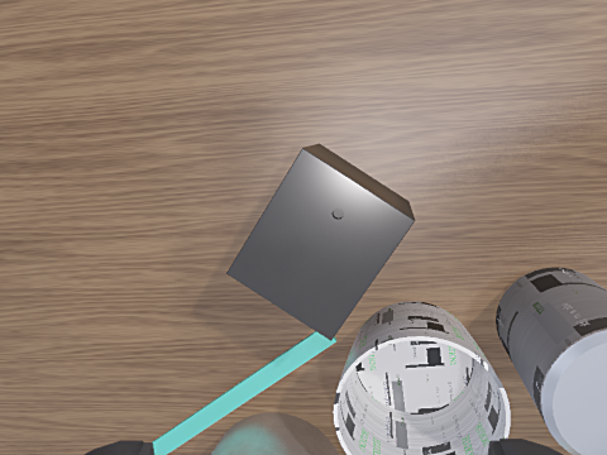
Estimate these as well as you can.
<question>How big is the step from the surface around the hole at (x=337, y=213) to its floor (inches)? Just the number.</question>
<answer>0.2</answer>
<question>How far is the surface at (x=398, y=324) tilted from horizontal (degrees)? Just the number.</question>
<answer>85</answer>
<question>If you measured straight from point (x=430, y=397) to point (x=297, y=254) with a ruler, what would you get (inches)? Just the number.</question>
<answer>6.4</answer>
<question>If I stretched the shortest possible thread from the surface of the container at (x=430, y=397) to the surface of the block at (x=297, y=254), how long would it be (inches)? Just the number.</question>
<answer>0.7</answer>
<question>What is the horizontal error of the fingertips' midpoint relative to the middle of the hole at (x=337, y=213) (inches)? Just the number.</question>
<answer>1.1</answer>
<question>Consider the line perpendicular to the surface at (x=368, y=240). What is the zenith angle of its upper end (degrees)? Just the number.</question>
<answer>0</answer>
